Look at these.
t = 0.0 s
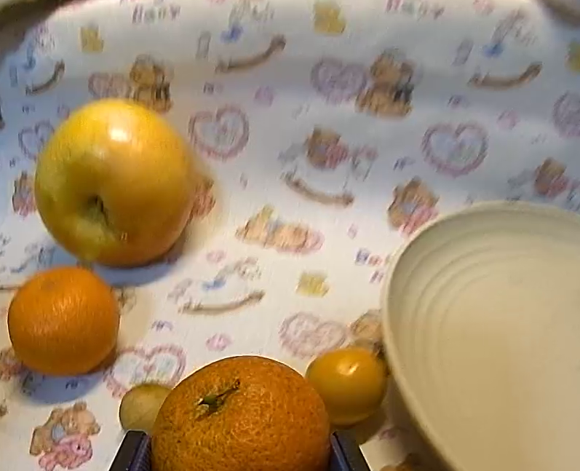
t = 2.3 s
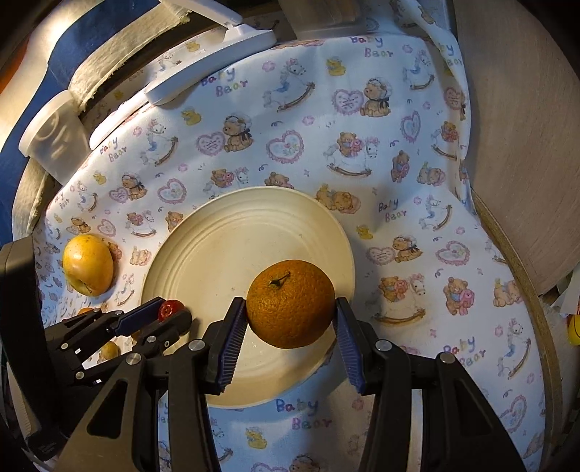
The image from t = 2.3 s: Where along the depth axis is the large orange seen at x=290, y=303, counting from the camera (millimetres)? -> Somewhere near 102 millimetres.
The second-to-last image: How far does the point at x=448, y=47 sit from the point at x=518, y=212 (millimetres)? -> I'd say 95 millimetres.
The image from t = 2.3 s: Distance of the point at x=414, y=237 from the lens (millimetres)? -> Maybe 199 millimetres.
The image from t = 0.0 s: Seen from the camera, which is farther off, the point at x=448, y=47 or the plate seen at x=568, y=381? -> The point at x=448, y=47 is the more distant one.
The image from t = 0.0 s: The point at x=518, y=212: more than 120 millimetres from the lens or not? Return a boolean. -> True
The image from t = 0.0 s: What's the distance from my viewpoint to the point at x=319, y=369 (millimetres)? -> Looks like 147 millimetres.
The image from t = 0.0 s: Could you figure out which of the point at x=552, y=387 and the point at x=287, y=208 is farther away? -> It would be the point at x=287, y=208.
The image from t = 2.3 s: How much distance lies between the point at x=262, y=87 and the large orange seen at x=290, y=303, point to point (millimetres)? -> 167 millimetres or so.
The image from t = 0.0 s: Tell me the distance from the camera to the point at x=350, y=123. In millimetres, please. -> 237 millimetres, roughly.
